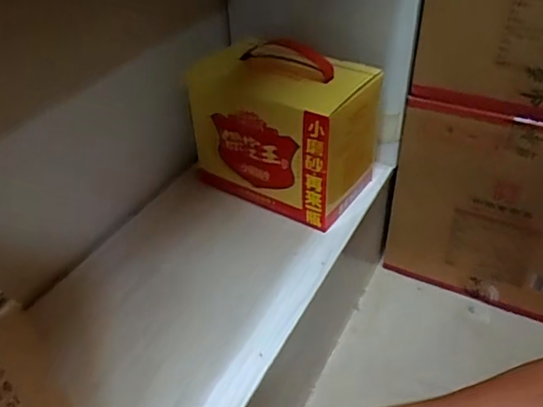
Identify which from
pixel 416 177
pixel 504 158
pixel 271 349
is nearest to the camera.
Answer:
pixel 271 349

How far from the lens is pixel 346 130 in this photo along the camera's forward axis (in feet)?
1.839

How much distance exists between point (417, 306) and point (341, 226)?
0.824ft

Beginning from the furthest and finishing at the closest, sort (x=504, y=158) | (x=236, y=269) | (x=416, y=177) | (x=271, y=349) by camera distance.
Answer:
(x=416, y=177)
(x=504, y=158)
(x=236, y=269)
(x=271, y=349)

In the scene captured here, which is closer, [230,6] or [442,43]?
[442,43]

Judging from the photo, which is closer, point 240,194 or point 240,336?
point 240,336

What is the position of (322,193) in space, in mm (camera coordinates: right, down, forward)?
(56, -11, 568)

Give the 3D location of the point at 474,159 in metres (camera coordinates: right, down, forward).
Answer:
(0.264, -0.058, 0.670)

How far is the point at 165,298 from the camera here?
0.529 m

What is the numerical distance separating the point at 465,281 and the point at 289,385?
0.307 m

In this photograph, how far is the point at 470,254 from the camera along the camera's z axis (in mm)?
736

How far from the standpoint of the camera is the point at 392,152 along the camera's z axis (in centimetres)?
69.3

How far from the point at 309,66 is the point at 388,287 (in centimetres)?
39.5

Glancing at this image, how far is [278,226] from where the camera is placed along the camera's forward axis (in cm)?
61.3

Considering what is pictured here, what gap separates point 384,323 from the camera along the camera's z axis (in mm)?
753

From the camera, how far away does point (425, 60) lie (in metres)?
0.594

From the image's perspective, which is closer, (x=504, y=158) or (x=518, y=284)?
(x=504, y=158)

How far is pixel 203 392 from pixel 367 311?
0.374 m

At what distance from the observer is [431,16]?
547 mm

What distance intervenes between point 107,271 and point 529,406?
16.08 inches

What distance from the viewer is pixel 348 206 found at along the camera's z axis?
0.630m

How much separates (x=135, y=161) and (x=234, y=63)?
177 mm

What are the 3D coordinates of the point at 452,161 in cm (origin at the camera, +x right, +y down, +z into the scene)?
(24.1, -5.7, 68.6)
